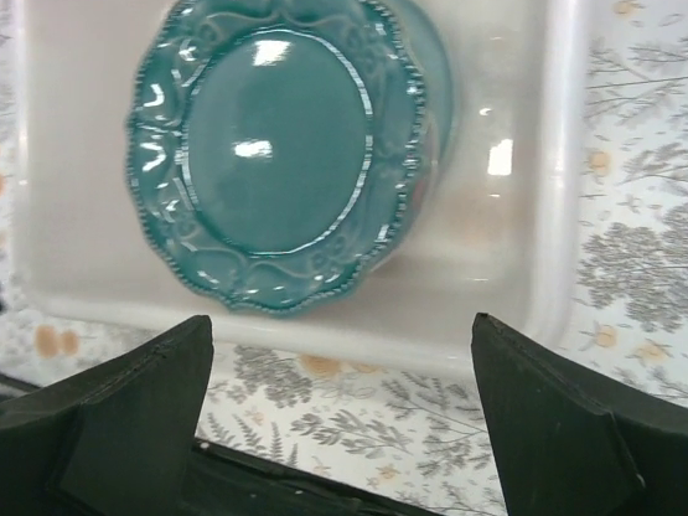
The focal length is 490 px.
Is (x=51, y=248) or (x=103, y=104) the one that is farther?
(x=103, y=104)

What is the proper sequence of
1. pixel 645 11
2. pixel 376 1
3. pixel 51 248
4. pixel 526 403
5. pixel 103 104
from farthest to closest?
1. pixel 103 104
2. pixel 51 248
3. pixel 645 11
4. pixel 376 1
5. pixel 526 403

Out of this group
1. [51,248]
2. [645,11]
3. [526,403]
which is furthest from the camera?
[51,248]

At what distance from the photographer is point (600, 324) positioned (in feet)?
1.07

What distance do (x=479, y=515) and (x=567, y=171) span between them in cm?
27.8

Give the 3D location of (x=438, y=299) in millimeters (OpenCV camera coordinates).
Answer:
(72, 32, 370)

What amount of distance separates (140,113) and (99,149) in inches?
4.71

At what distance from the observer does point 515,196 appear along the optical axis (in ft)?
1.12

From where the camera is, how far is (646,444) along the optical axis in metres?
0.06

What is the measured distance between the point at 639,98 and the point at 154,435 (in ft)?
1.12

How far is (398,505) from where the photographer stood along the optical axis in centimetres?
39.2

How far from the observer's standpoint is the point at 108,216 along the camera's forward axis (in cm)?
42.2

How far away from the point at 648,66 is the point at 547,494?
1.029 ft

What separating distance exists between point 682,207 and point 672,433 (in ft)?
0.99

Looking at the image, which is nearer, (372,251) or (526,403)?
(526,403)

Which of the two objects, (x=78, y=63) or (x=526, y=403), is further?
(x=78, y=63)

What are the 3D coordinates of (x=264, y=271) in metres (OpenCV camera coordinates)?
(-0.047, 0.008, 0.292)

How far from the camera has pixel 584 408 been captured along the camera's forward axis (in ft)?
0.26

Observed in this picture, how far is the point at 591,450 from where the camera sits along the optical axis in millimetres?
76

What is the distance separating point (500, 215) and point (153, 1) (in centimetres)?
36.3

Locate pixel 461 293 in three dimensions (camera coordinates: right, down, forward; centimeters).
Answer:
(8.8, 2.6, 36.2)

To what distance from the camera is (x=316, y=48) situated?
0.28m

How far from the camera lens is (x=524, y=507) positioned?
105 mm
